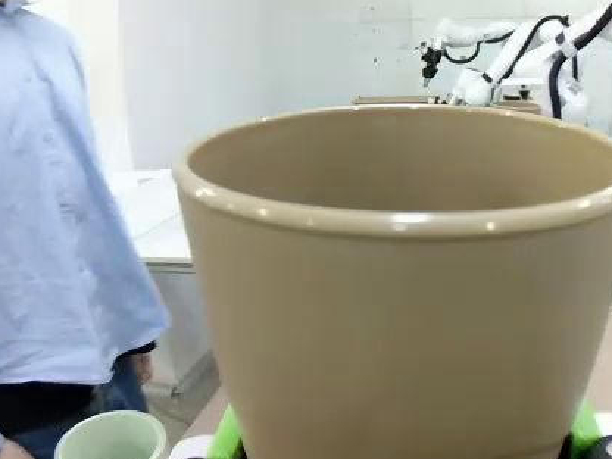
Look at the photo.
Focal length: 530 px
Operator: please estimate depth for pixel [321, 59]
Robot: 3.62 metres
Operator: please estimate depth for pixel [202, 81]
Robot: 2.68 metres
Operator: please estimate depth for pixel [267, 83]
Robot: 3.62 metres
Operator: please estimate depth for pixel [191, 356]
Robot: 2.42 metres
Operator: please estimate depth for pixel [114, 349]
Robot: 0.79 metres
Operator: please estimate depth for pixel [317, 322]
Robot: 0.06 metres
